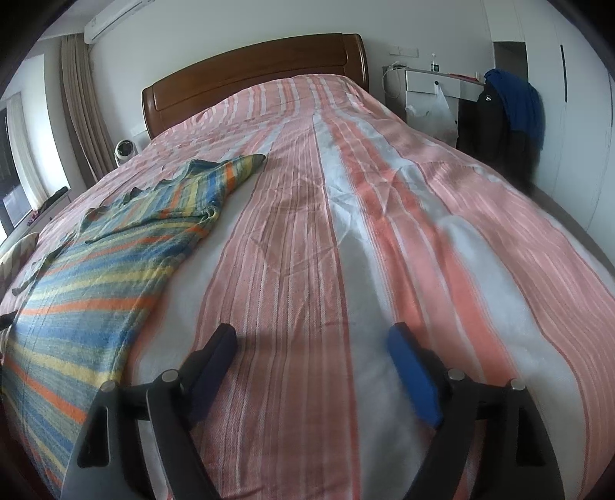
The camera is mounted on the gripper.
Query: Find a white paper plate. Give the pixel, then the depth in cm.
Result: I can't see the white paper plate here.
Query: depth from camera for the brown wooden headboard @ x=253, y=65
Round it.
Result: Relative to the camera, the brown wooden headboard @ x=253, y=65 sits at a depth of 123cm.
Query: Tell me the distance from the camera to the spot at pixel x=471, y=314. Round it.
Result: The z-distance from the camera to the spot at pixel x=471, y=314 is 10cm.
